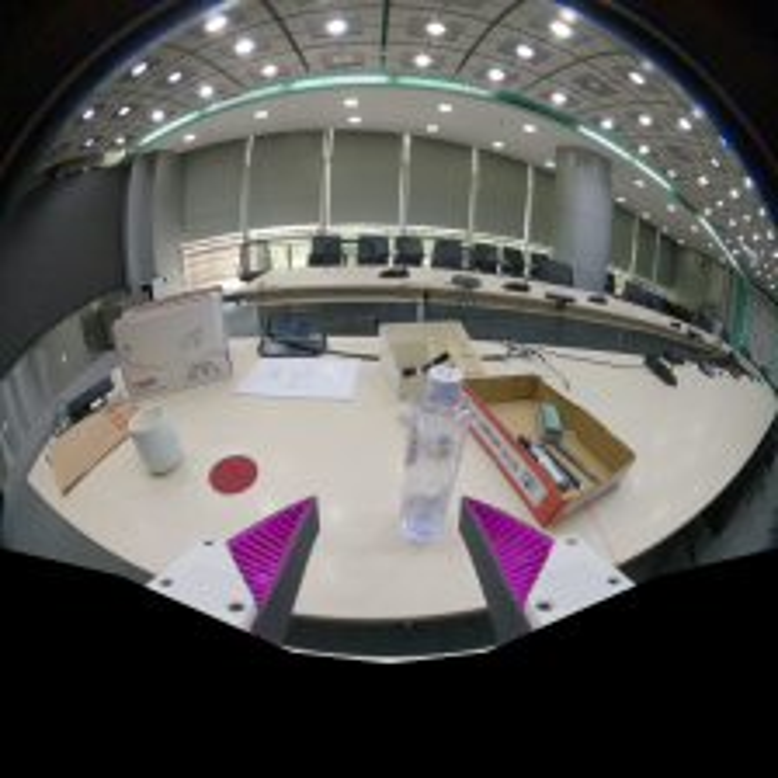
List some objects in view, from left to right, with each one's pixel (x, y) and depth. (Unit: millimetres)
- white ceramic cup: [151, 428]; 368 mm
- white box: [171, 345]; 591 mm
- red coaster: [234, 474]; 441 mm
- white paper sheet: [272, 376]; 734 mm
- black office chair: [324, 251]; 4352 mm
- black office chair: [369, 248]; 4572 mm
- open cardboard box: [401, 345]; 743 mm
- black office chair: [408, 248]; 4807 mm
- clear plastic bottle: [439, 415]; 263 mm
- black office chair: [446, 251]; 4901 mm
- black office chair: [484, 258]; 5058 mm
- open cardboard box: [501, 408]; 659 mm
- black office chair: [512, 258]; 5311 mm
- black office chair: [543, 269]; 3261 mm
- black office chair: [630, 293]; 2959 mm

